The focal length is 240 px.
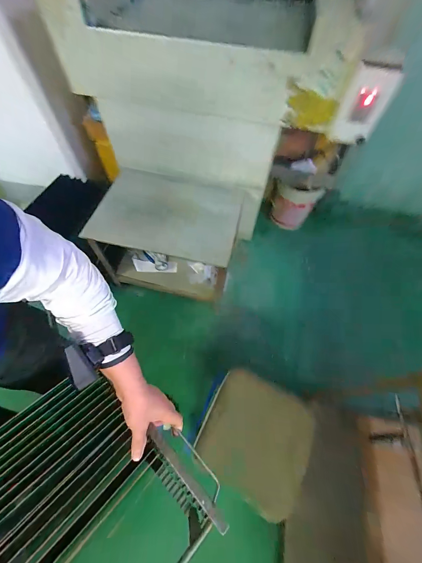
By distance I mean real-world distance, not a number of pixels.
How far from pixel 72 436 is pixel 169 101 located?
107.4 centimetres

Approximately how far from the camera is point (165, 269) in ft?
4.368

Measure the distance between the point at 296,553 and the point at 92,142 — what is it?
2.227m

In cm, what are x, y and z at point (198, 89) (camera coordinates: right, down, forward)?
(-4.4, -68.5, 84.2)

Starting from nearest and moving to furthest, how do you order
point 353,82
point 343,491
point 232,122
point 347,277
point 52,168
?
point 353,82, point 232,122, point 343,491, point 52,168, point 347,277

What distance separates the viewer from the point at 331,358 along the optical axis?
143.5 cm

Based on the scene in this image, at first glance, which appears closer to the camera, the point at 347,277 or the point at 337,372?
the point at 337,372

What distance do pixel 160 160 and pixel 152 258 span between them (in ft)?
1.676

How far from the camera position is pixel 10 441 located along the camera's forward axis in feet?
1.347

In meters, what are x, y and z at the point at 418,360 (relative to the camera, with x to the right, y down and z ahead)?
(1.044, 0.395, 1.183)

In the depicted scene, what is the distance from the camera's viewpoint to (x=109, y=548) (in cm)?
109.6

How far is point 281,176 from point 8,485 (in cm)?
161.5

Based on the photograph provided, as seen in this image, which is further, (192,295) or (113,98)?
(192,295)

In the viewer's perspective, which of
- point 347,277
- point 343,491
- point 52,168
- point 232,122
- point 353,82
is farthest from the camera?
point 347,277

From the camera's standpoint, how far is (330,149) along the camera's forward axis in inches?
46.76

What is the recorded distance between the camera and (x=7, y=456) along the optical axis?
399 millimetres

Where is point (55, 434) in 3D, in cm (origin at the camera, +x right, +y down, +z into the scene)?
(-28.2, 27.6, 42.5)

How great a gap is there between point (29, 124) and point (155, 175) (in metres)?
0.717

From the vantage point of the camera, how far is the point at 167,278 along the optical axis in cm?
132.9

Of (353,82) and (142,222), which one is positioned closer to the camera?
(353,82)

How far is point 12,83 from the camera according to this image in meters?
1.095

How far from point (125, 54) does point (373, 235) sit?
1.649 meters

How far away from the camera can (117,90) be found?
895mm
